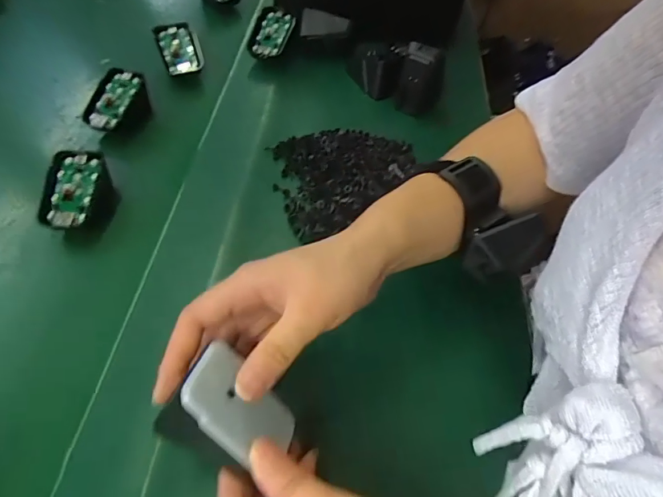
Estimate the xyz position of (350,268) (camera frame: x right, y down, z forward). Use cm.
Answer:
(1.1, 1.1, 26.0)

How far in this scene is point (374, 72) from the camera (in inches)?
19.02

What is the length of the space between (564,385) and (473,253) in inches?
4.08

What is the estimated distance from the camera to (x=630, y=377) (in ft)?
0.58

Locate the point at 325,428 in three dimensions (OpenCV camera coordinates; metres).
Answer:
(-0.004, 0.125, 0.312)

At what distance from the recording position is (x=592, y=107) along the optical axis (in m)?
0.28

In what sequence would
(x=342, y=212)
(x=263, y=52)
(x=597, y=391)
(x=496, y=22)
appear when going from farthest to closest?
(x=496, y=22), (x=263, y=52), (x=342, y=212), (x=597, y=391)

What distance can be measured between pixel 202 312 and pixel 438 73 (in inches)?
13.77

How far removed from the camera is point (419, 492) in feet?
0.95

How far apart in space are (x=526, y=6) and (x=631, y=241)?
84.9 centimetres

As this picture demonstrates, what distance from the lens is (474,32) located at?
0.83 m

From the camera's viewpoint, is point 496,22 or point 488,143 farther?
point 496,22

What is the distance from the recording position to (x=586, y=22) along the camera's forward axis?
88.9 centimetres

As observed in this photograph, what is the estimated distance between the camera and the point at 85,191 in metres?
0.37

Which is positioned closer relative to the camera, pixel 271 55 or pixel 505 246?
pixel 505 246

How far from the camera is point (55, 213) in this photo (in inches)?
14.04

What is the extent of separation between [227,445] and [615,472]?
0.16 metres

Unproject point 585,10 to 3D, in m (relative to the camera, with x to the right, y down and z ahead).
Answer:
(0.496, -0.465, 0.875)

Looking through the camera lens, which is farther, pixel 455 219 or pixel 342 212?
pixel 342 212

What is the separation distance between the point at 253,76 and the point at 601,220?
41.2 centimetres

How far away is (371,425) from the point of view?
31.2 centimetres

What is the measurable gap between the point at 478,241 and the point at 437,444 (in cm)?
13.9

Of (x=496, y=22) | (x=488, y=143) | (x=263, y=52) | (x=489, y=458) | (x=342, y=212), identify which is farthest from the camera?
(x=496, y=22)
